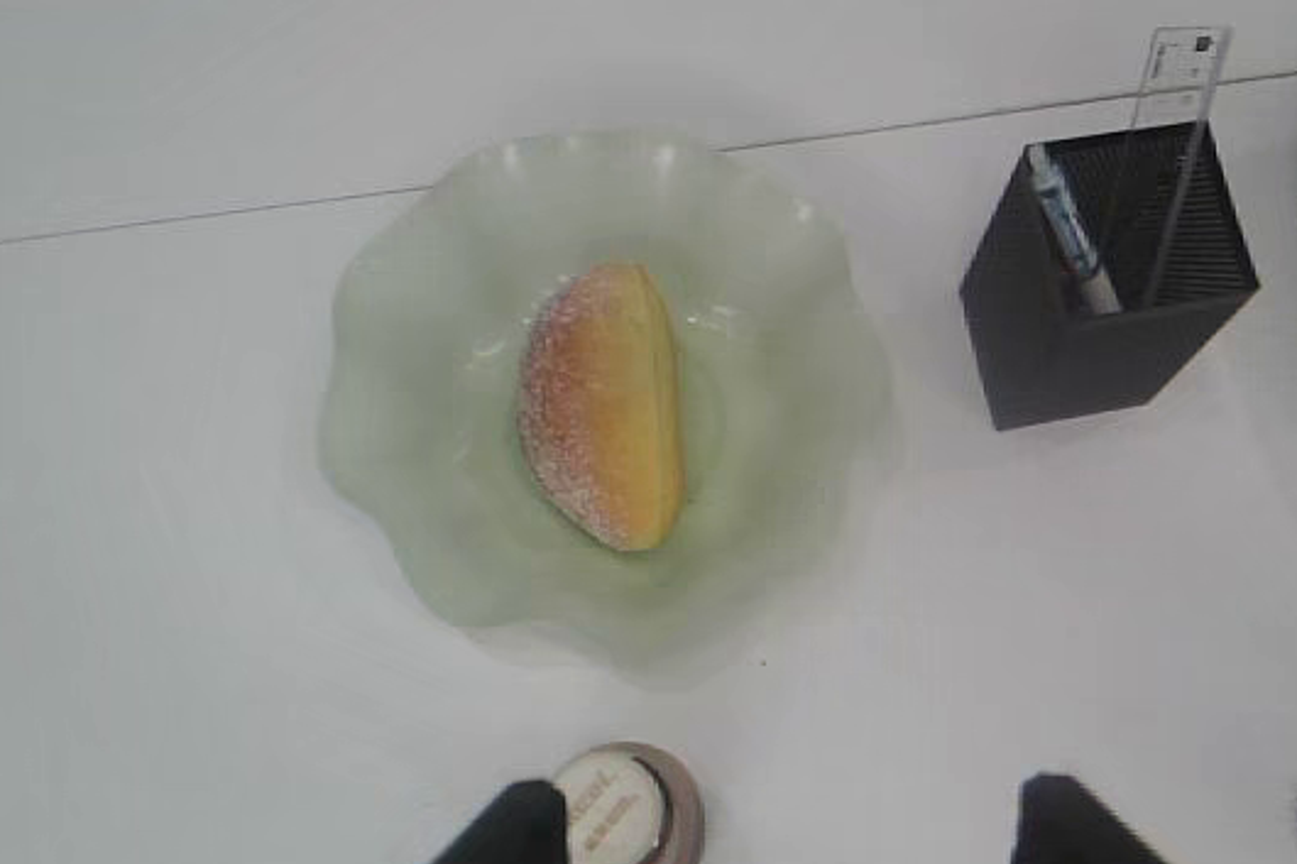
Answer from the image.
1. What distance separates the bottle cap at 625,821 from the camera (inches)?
12.4 inches
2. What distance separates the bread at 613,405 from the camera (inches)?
17.9 inches
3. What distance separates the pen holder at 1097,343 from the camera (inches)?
17.6 inches
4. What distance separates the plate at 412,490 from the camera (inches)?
18.4 inches
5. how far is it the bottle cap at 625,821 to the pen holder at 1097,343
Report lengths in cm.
25.4 centimeters
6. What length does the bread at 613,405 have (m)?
0.111 meters
